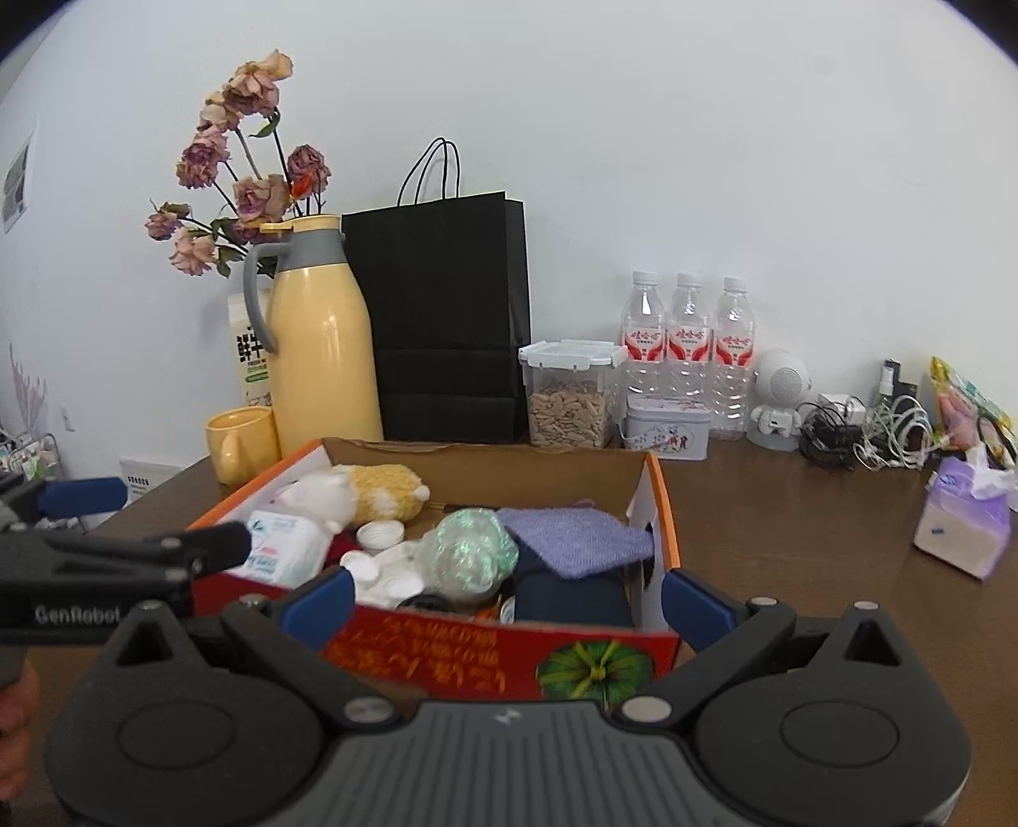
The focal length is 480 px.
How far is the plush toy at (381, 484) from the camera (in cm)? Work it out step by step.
True size ≈ 4.8 cm
Edge pixels: (381, 465), (382, 520)
Apparent size = √((382 - 381)² + (520 - 465)²) = 55 px
Depth = focal length × true size / apparent size = 480 × 4.8 / 55 = 41.9 cm
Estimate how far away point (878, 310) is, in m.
0.53
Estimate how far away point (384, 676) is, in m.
0.25
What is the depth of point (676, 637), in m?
0.20
